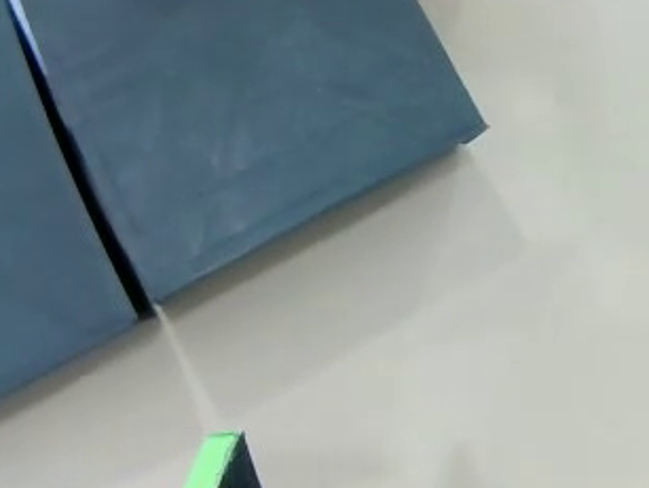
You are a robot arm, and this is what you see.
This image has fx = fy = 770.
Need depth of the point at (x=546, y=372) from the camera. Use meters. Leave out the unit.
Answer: 0.448
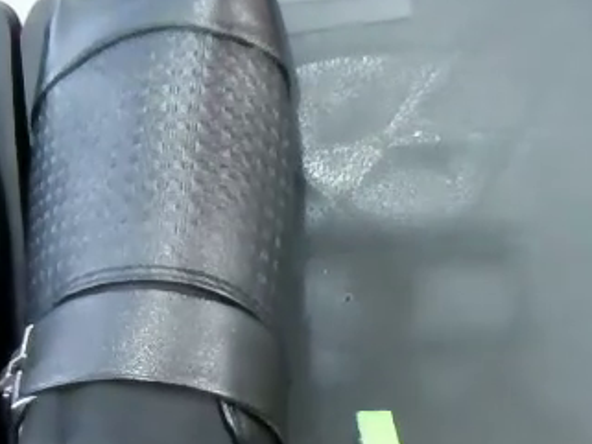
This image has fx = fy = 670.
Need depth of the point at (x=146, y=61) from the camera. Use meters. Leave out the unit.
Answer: 0.175
